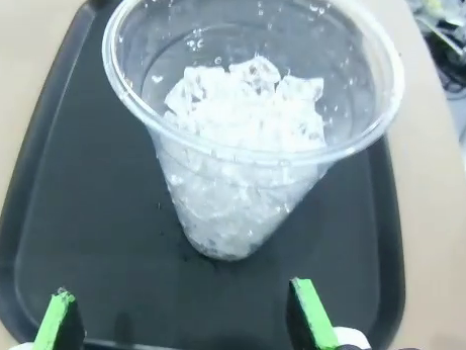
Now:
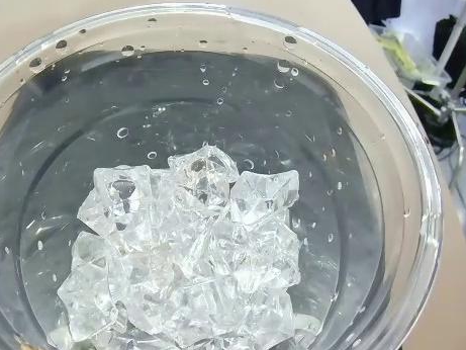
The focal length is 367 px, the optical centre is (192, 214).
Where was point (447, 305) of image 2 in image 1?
[440, 209]
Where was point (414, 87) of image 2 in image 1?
[438, 25]
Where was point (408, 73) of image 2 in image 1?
[432, 11]
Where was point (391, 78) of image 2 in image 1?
[405, 14]
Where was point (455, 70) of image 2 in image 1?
out of view
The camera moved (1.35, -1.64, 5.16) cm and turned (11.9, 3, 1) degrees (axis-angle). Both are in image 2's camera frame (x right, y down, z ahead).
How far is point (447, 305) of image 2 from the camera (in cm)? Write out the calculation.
Same point in image 1: (440, 209)
Lens distortion: too large to triangulate
Estimated depth ≈ 19.4 cm
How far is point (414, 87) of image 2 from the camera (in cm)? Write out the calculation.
Same point in image 1: (438, 25)
Lens distortion: too large to triangulate
Estimated depth ≈ 167.8 cm
